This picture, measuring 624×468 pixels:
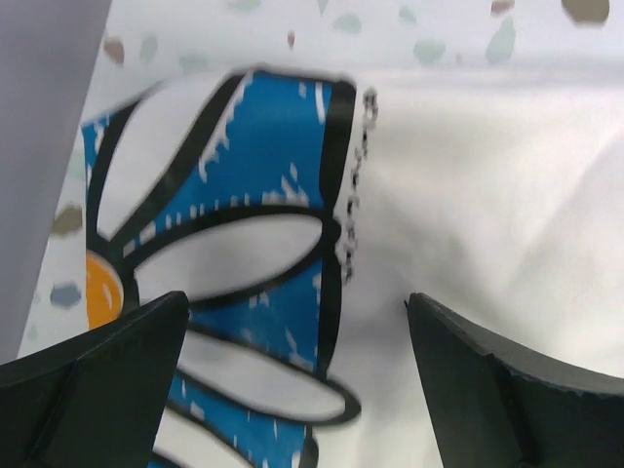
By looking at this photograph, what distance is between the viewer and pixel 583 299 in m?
0.153

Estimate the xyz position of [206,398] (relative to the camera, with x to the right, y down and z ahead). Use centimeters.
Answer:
(-4.9, 7.0, 16.5)

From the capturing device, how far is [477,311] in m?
0.156

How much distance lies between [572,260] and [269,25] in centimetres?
15.2

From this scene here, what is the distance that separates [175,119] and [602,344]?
0.195m

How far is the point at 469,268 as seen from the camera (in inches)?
6.04

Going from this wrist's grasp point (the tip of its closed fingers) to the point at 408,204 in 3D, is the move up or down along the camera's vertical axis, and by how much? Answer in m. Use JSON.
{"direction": "up", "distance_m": 0.037}

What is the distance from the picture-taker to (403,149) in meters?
0.147

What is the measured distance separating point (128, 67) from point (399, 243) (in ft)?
0.429

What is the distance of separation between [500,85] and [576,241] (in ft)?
0.223

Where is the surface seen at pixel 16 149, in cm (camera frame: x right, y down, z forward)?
(-12.7, -3.7, 15.7)

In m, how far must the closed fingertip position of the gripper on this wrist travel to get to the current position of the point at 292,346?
0.025

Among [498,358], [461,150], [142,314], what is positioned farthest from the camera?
[461,150]

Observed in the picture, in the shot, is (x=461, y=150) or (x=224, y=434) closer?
(x=461, y=150)

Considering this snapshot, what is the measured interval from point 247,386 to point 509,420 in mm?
119

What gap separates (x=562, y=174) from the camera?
146 mm

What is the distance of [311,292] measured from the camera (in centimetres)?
15.7

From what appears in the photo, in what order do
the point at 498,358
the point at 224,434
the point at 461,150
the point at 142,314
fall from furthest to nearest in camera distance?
the point at 224,434
the point at 461,150
the point at 142,314
the point at 498,358

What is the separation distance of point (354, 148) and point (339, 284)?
54mm

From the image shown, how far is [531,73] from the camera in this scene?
144 millimetres

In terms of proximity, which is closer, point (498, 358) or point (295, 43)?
point (498, 358)

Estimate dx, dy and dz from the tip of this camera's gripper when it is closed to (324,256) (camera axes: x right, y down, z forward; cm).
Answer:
(1.1, -1.6, 0.6)

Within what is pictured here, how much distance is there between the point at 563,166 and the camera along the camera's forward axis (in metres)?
0.146

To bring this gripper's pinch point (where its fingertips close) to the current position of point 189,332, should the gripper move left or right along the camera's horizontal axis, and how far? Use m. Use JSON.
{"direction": "left", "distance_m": 0.047}

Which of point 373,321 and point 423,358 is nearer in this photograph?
point 423,358

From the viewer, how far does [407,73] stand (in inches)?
5.76

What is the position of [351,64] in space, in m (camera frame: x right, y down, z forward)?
(0.013, -0.067, 0.147)
